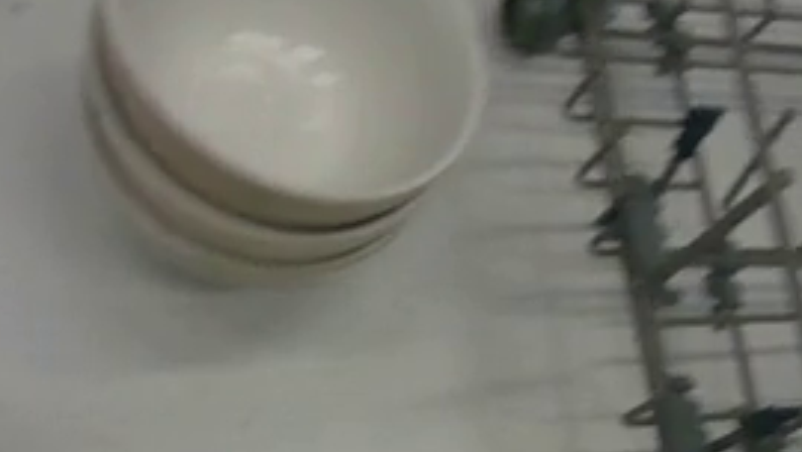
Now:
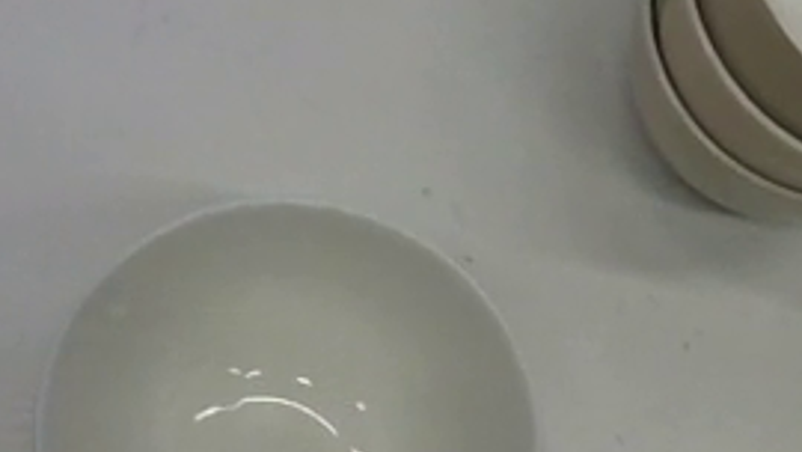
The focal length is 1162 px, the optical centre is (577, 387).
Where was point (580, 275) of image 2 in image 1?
[119, 388]
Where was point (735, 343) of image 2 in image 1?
[292, 407]
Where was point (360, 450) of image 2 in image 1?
out of view
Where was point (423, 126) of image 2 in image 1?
out of view
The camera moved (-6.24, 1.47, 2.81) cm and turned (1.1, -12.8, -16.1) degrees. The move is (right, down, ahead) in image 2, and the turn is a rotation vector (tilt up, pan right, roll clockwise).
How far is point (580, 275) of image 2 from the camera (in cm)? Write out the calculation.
Match in image 1: (119, 388)
Lens distortion: small
Corrected for the turn = (119, 388) rotated by (-1.1, 12.8, 16.1) degrees = (409, 325)
Parallax in x = 409 − 580 = -171 px
Pixels from centre = 409 − 577 = -168 px
Depth = (focal length × move right − pixels from centre × move ahead) / parallax = (1162 × (-6.24) − (-168) × 2.81) / (-171) = (-7250.88 − (-472.08)) / (-171) = -6778.8 / (-171) = 39.6 cm
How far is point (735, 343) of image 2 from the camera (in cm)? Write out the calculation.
Match in image 1: (292, 407)
Lens distortion: small
Corrected for the turn = (292, 407) rotated by (-1.1, 12.8, 16.1) degrees = (556, 386)
Parallax in x = 556 − 735 = -179 px
Pixels from centre = 556 − 577 = -21 px
Depth = (focal length × move right − pixels from centre × move ahead) / parallax = (1162 × (-6.24) − (-21) × 2.81) / (-179) = (-7250.88 − (-59.01)) / (-179) = -7191.87 / (-179) = 40.2 cm
